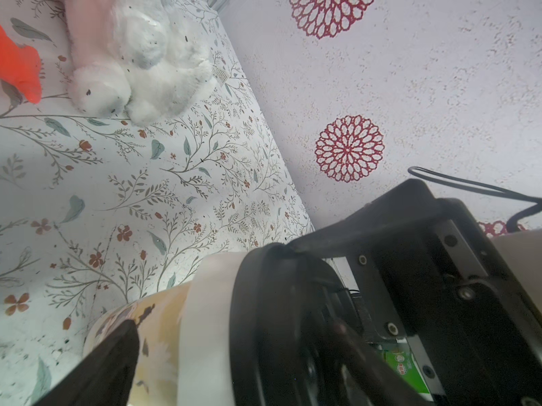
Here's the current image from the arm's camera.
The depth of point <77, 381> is 0.054 meters.
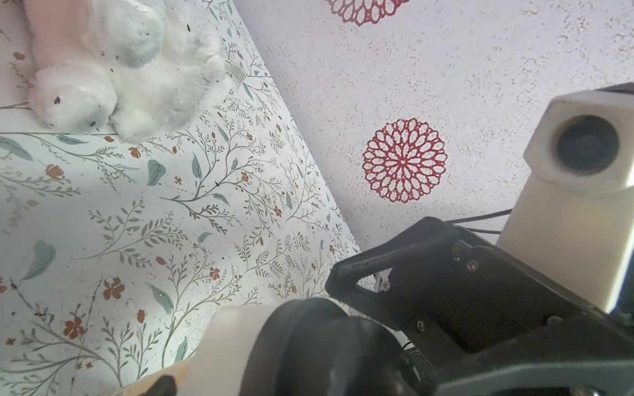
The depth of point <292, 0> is 0.697 meters.
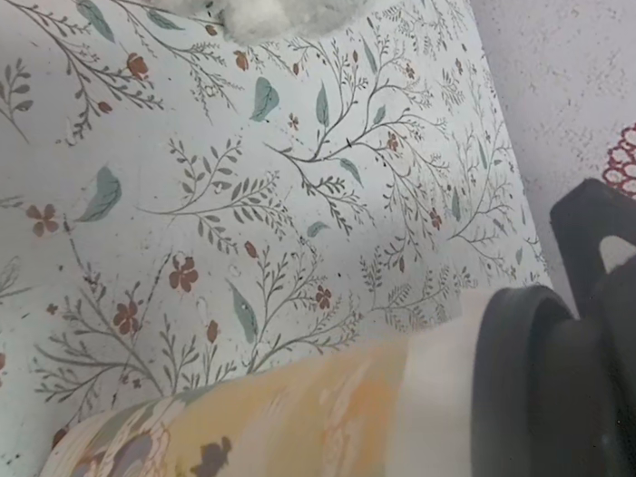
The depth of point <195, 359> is 0.286 meters.
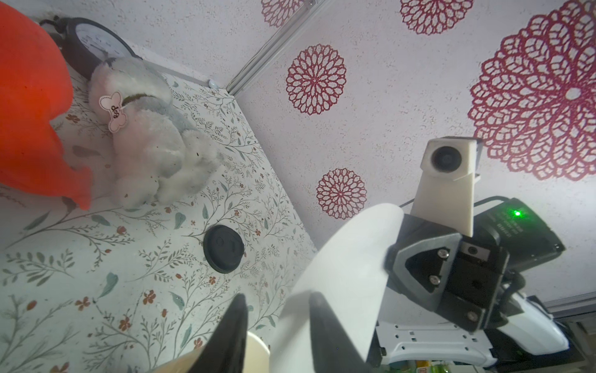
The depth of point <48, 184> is 0.226 meters.
